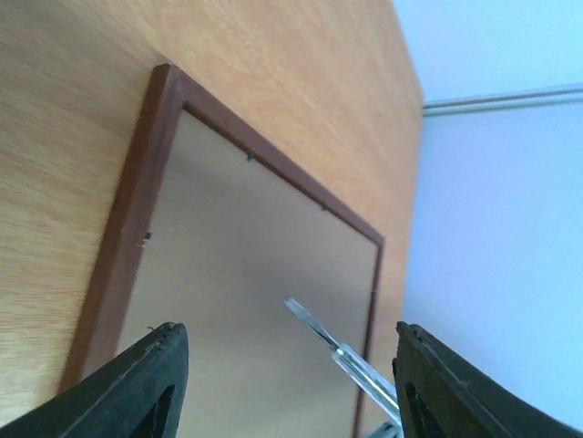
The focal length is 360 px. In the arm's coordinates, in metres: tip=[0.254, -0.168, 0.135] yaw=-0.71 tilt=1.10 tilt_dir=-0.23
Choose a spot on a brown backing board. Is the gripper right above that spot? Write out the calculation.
Brown backing board: pixel (173, 93)
Going straight down, the gripper lands at: (48, 285)
Offset right in the picture: about 0.059 m
Offset up in the picture: about 0.101 m
Picture right, in the arm's axes = (cos(yaw), sin(yaw)) = (cos(-0.71), sin(-0.71)) = (0.758, -0.652)
Picture up, in the arm's axes = (-sin(yaw), cos(yaw)) = (0.652, 0.758)
Move = offset right * picture right + offset up * picture up = 0.059 * (0.758, -0.652) + 0.101 * (0.652, 0.758) = (0.111, 0.038) m
Goal = tip + move = (0.254, -0.168) + (0.111, 0.038) = (0.365, -0.130) m
Length of the move = sqrt(0.111^2 + 0.038^2) = 0.117 m
Lined up (within 0.02 m)? 0.117 >= 0.02, so no
